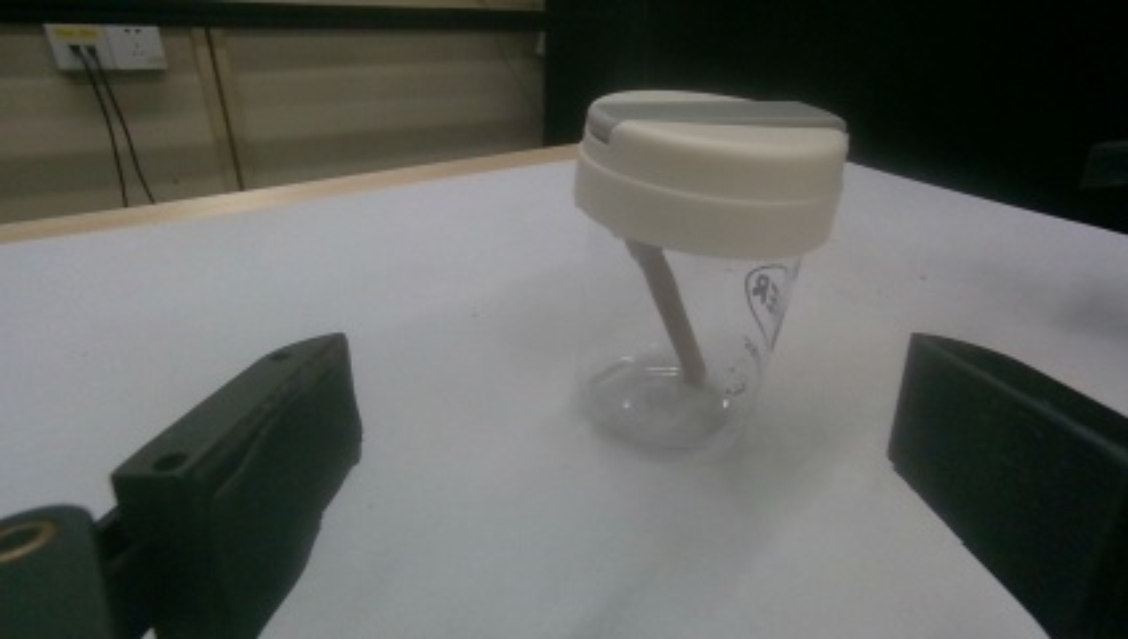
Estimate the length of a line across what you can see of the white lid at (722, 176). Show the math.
Actual size ≈ 7.4 cm
Endpoints: (579, 163), (839, 187)
Size in pixels = sqrt((839 - 579)^2 + (187 - 163)^2) = 261 px
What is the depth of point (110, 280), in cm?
28.9
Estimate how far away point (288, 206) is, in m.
0.387
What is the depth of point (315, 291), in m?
0.296
